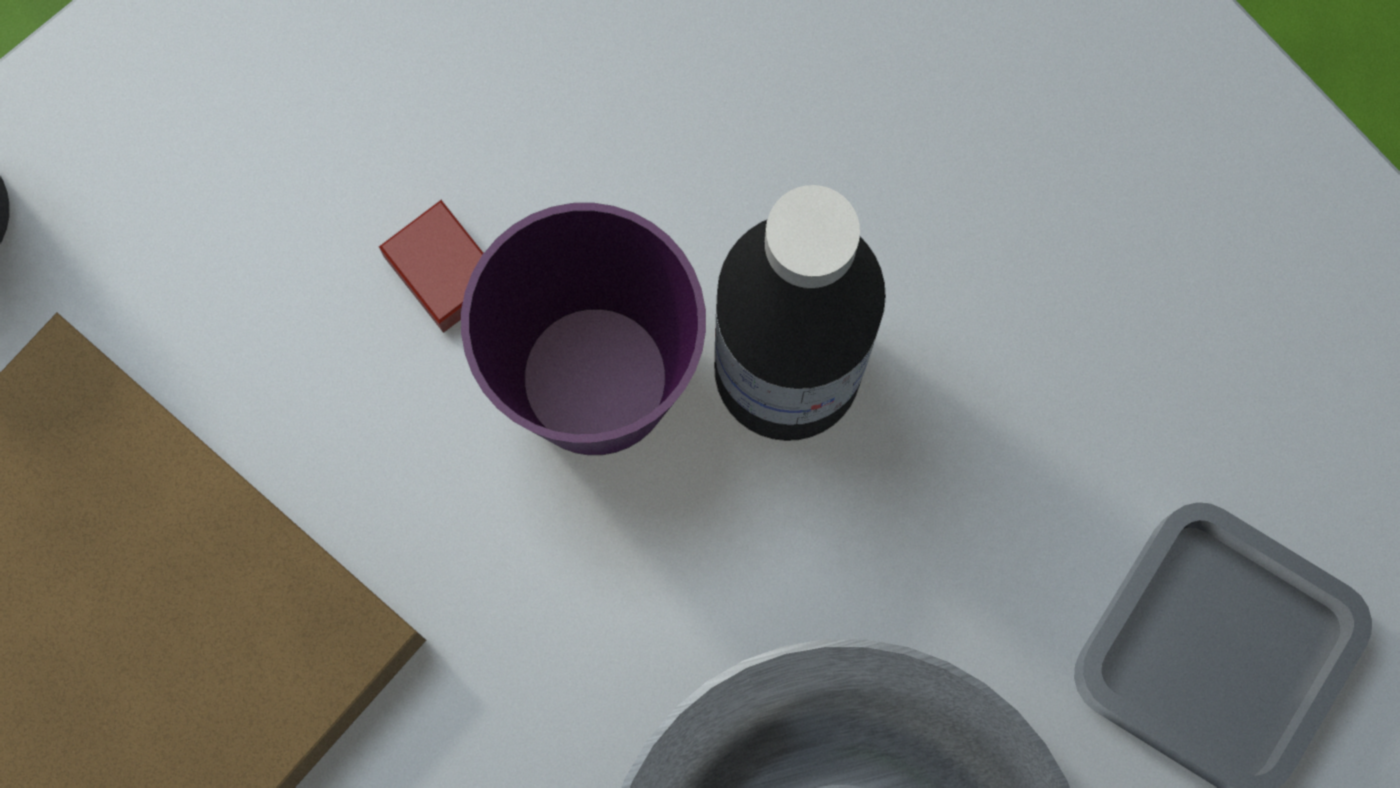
Taking depth into account, the block seen at (x=434, y=262) and the cup seen at (x=584, y=325) are 6.6 cm apart.
Measured from the camera, the farther of the bottle seen at (x=797, y=316) and the tray seen at (x=1223, y=649) is the tray.
The distance from the spot at (x=1361, y=627) to the bottle seen at (x=797, y=316) is 28.6 cm.
The block seen at (x=434, y=262) has a depth from the camera of 104.9 cm.
The camera is separated from the cup seen at (x=584, y=325) by 106.1 cm.
Measured from the camera, the spot at (x=335, y=664) is 100.3 cm away.
The z-distance from the camera to the spot at (x=1314, y=645) is 103.9 cm.
The picture puts the spot at (x=1361, y=627) at a depth of 101.8 cm.
